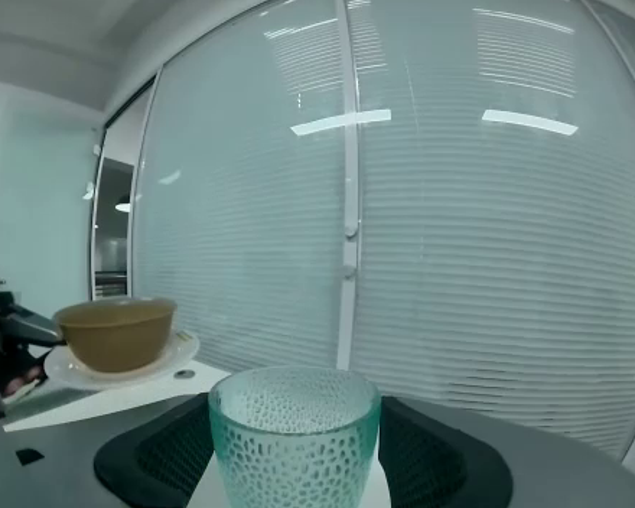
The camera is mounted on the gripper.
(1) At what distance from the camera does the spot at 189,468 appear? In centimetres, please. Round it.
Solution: 5
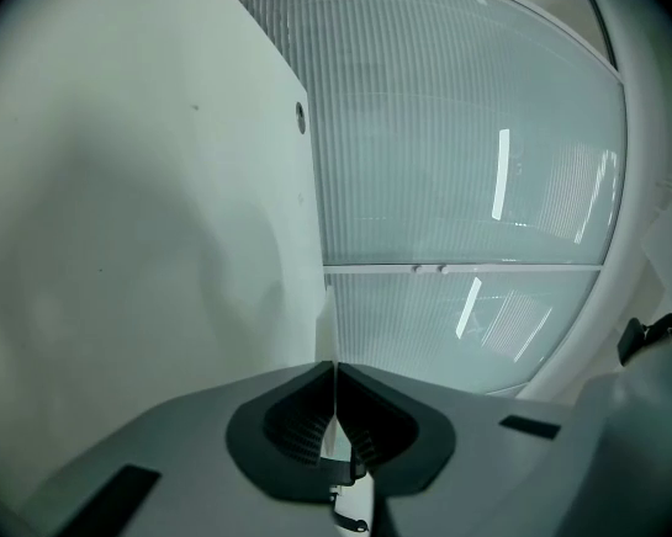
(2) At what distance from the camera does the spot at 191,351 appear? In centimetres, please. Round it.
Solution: 10
